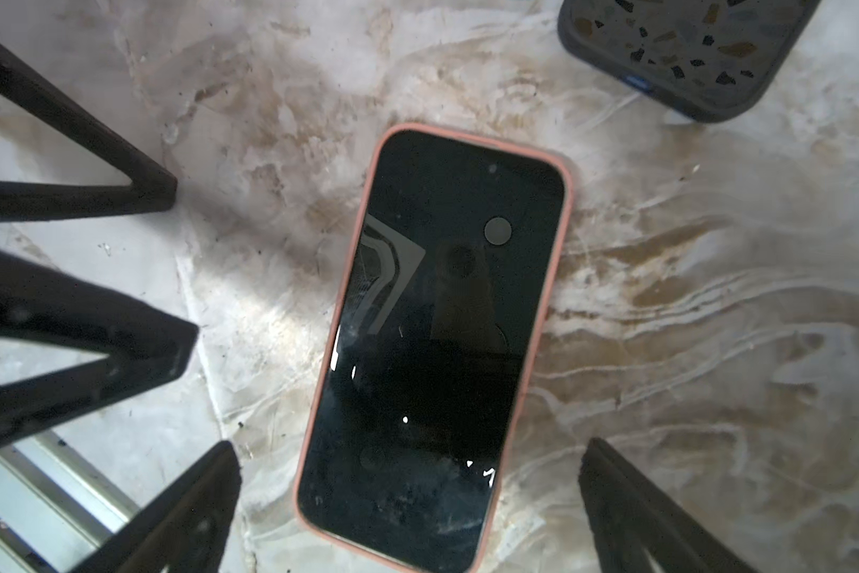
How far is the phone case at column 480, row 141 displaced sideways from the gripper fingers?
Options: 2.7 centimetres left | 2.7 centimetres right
2.7 centimetres right
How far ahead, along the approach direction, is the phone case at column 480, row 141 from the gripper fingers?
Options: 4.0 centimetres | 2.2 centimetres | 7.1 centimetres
7.1 centimetres
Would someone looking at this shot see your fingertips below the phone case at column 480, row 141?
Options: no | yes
yes
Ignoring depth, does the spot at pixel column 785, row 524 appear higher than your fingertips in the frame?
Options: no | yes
no
